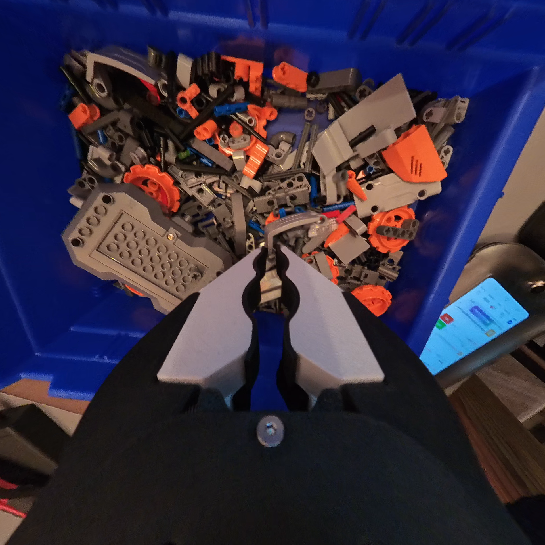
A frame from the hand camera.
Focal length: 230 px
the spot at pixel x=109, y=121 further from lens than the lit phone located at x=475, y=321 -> no
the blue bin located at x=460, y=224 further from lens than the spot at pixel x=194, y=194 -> no
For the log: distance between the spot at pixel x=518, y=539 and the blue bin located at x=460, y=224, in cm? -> 15.1
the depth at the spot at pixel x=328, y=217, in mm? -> 169
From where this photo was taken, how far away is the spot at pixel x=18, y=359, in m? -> 0.148
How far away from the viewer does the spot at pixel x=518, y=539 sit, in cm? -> 3.9
